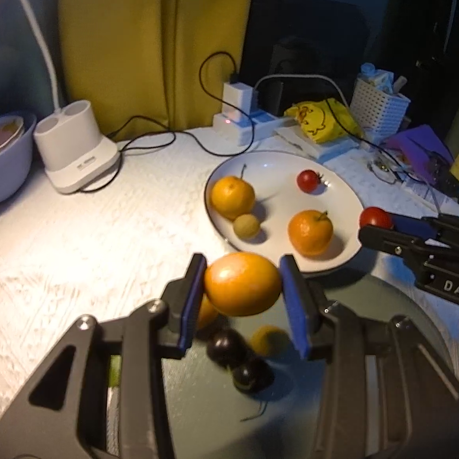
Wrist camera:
Prompt: quick one: does the white basket seen at column 377, row 111 move right or left to get to the white plate seen at column 272, row 173?
Response: Left.

Prompt: If the orange citrus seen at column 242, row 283 were picked up and set down at the white basket seen at column 377, row 111, which way would it have moved across the image: left or right?
Response: Right.

Prompt: Would you say the orange citrus is narrower than 5 centimeters? Answer yes or no.
Response: Yes.

Prompt: in the picture, is the white basket seen at column 377, row 111 down or up relative to the orange citrus?
Response: Up.

